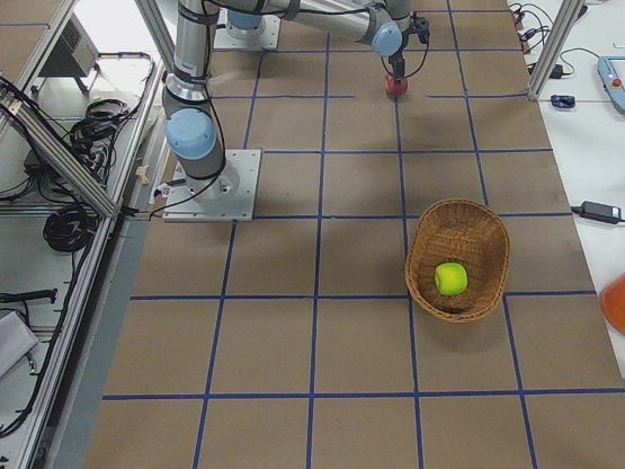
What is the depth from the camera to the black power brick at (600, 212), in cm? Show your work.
True size ≈ 11.9 cm
Edges: (579, 208), (620, 216)
Size in the image = √((620 − 579)² + (216 − 208)²) = 42 px
Focal length ≈ 410 px
Distance from the camera = focal length × true size ÷ size in the image = 410 × 11.9 ÷ 42 = 116.2 cm
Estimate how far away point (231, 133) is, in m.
1.342
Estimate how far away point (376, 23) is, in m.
0.966
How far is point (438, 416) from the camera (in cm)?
92.1
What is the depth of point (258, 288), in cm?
107.8
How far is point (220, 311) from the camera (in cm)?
104.6
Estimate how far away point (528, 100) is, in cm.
139.8
